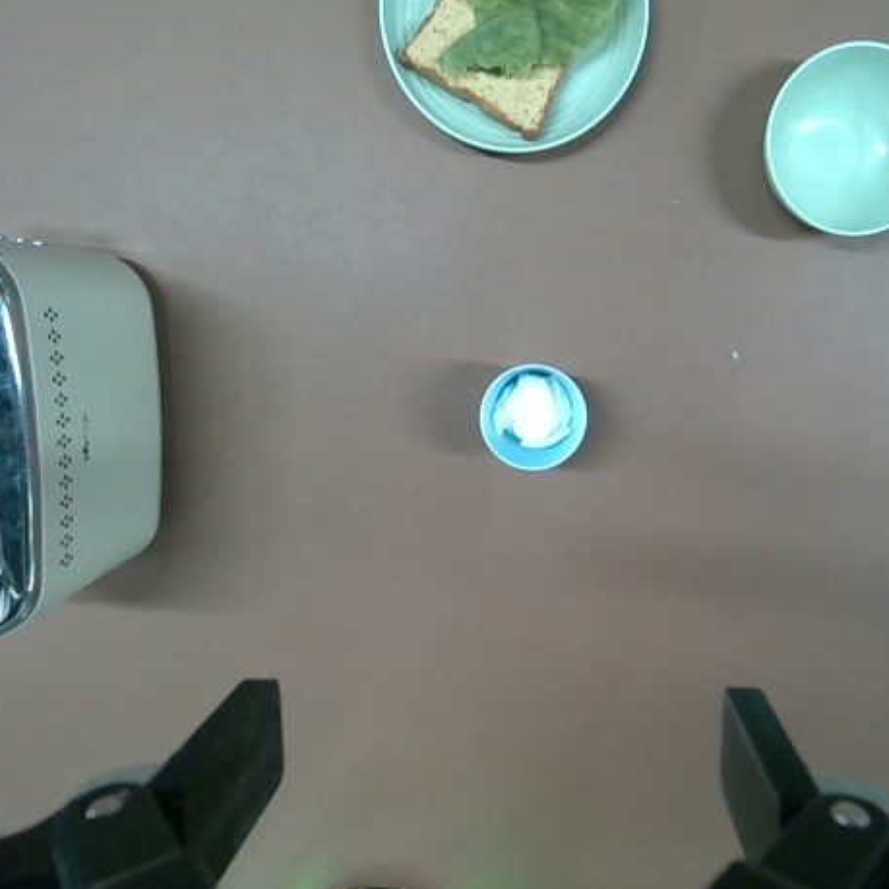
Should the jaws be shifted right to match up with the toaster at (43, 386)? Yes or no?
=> no
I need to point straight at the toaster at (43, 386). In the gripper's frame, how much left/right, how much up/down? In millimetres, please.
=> left by 300, up by 72
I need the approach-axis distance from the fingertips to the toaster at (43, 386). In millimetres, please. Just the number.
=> 297
